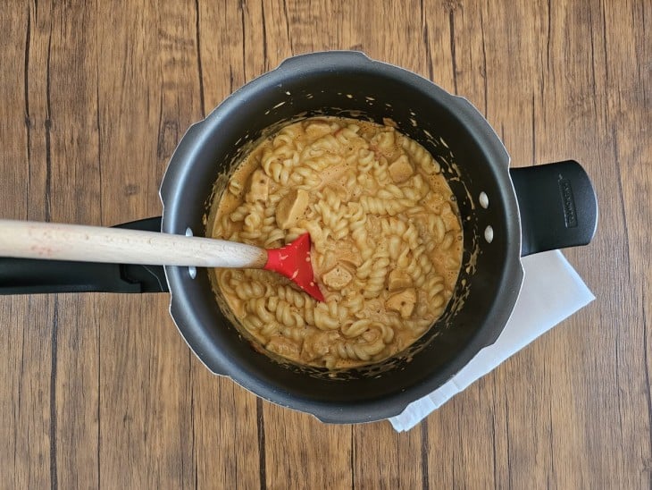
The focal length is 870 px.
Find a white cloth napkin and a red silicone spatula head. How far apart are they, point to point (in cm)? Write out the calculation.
White cloth napkin: pixel (522, 327), depth ~ 65.9 cm
Red silicone spatula head: pixel (296, 265), depth ~ 60.9 cm
Difference across the image ~ 17.5 cm
Depth difference = 65.9 - 60.9 = 5.0 cm
Distance = sqrt(difference across the image**2 + depth difference**2) = sqrt(17.5**2 + 5.0**2) = 18.2 cm
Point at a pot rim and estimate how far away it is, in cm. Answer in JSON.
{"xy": [179, 274], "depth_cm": 53.7}
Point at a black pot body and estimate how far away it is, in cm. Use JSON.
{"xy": [463, 175], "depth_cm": 60.3}
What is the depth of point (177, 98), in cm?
67.6
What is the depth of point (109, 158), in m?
0.676
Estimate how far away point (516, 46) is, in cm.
68.5
